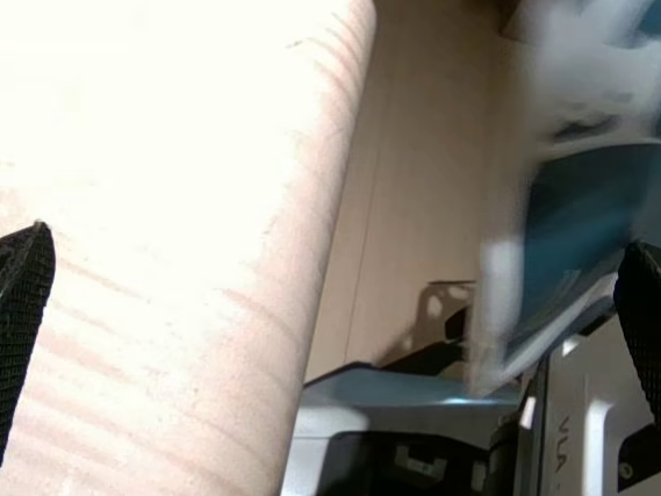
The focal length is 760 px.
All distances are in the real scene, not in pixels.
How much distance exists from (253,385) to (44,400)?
0.250 feet

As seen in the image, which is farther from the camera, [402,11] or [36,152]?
[402,11]

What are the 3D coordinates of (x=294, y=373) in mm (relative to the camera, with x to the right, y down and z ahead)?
(-14, 50, 300)

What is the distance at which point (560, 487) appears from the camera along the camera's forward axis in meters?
0.439

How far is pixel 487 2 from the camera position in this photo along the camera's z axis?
5.534ft

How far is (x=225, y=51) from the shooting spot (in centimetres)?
36.3

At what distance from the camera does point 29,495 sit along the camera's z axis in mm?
237

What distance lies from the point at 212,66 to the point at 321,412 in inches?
21.49

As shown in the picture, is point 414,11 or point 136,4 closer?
point 136,4

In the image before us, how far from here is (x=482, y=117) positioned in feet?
4.931

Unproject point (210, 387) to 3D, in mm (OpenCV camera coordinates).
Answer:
(-44, 52, 275)

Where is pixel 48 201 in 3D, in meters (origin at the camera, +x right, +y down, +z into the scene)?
(-0.112, -0.018, 0.295)

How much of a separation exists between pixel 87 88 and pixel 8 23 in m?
0.051

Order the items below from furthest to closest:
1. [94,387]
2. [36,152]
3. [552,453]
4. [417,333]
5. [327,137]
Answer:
[417,333], [552,453], [327,137], [36,152], [94,387]

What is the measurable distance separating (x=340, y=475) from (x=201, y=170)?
560 millimetres

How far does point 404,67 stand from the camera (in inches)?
59.57

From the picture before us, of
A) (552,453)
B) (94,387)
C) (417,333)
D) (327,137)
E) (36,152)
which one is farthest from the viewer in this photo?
(417,333)

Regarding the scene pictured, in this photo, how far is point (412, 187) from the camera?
1.371 m

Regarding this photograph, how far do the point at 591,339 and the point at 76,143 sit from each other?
12.38 inches

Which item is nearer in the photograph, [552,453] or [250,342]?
[250,342]

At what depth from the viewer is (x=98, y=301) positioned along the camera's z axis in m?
0.279

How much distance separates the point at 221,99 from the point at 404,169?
1.058 m

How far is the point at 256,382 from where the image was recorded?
28.4cm
